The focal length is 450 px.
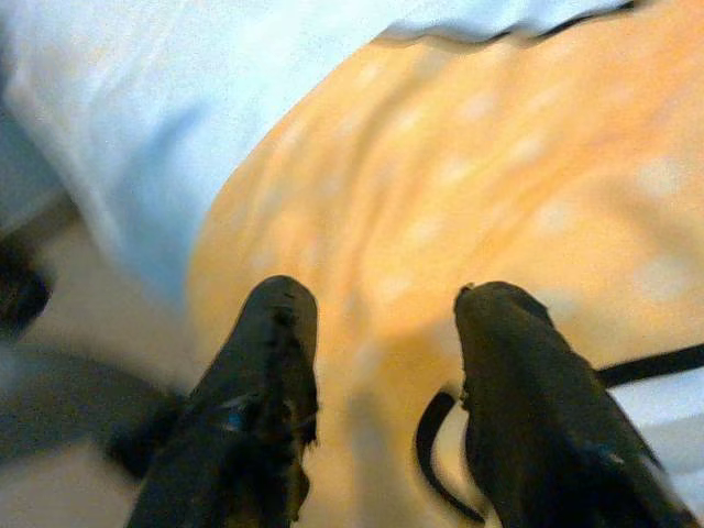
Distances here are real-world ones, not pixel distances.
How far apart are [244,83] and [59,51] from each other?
0.228m

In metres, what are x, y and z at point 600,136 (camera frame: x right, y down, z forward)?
(0.083, -0.042, 0.150)

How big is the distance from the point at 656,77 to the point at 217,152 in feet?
0.664

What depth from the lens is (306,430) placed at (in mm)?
78

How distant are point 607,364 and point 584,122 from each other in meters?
0.088

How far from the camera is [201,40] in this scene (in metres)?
0.293

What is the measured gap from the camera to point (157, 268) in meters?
0.276

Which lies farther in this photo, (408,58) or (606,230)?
(408,58)

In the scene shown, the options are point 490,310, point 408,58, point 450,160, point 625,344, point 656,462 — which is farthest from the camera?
point 408,58

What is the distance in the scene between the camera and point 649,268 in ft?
0.401

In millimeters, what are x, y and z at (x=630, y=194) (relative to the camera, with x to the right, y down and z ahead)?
(84, -20, 135)

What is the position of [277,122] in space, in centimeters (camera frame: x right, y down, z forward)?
(-3.9, -7.1, 23.3)

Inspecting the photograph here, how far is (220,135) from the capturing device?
24.8cm

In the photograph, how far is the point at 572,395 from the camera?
0.213 ft

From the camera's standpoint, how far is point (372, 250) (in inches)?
6.62

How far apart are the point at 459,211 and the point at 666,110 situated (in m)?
0.074

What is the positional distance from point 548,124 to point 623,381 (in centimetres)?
9.6

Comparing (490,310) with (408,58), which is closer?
(490,310)

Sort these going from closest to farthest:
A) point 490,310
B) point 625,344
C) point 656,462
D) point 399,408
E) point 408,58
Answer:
point 656,462 → point 490,310 → point 625,344 → point 399,408 → point 408,58

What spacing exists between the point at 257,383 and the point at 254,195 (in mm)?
165

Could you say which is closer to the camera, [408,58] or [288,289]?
[288,289]

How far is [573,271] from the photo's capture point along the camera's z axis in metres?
0.130

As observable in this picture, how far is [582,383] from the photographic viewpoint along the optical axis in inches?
2.61
